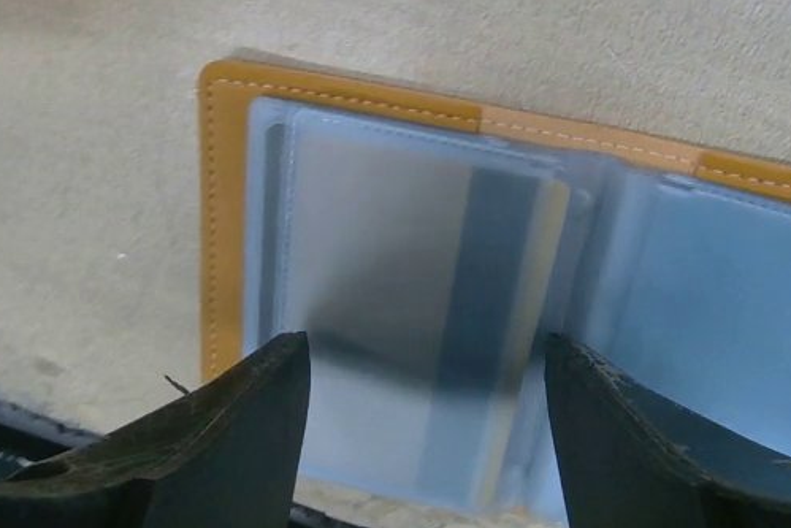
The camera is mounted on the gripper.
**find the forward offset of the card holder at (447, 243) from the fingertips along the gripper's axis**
0.5 inches.

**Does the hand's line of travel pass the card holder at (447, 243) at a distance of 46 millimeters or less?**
Yes.

